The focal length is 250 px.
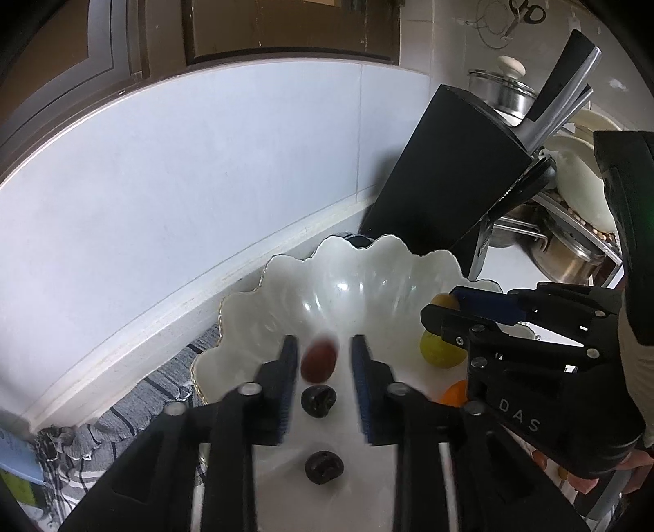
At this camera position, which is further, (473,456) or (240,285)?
(240,285)

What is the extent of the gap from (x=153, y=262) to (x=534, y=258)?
0.545 m

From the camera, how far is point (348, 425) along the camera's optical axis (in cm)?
18.7

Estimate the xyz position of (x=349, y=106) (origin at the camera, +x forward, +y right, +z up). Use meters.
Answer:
(0.241, 0.030, 0.198)

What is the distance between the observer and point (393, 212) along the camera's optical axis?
28.4 cm

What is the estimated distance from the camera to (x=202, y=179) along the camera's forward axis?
0.183 meters

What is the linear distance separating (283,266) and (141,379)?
205 mm

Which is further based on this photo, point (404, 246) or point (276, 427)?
point (404, 246)

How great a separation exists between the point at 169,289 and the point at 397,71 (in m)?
0.391

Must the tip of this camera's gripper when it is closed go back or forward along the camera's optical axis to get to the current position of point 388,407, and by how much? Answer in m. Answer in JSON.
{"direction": "back", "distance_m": 0.060}

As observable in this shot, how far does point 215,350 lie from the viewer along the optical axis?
0.581ft

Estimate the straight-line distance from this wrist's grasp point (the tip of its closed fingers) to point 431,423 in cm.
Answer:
7.9

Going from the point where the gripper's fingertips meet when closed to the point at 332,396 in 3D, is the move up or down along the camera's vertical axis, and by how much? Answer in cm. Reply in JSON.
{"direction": "down", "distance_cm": 6.2}

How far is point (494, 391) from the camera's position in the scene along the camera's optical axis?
67 millimetres

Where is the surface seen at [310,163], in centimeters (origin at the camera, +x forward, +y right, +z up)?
(25.7, -1.5, 12.6)

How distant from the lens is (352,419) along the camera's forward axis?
0.191 m

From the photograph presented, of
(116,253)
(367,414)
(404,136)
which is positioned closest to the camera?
(367,414)

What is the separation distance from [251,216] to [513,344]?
24.2cm

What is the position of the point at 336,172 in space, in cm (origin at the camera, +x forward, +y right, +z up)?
(29.2, 1.5, 13.1)

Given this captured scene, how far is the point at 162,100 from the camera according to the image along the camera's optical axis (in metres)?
0.118

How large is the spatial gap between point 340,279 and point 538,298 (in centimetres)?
18.5

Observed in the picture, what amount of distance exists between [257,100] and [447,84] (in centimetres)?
37.2

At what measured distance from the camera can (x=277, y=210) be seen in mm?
265

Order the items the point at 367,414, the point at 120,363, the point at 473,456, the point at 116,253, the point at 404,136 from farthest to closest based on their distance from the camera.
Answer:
1. the point at 404,136
2. the point at 120,363
3. the point at 116,253
4. the point at 367,414
5. the point at 473,456

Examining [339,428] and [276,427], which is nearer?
[276,427]

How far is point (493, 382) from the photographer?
2.73 inches

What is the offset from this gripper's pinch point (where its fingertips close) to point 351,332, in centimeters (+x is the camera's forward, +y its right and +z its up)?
(12.0, 2.9, -2.0)
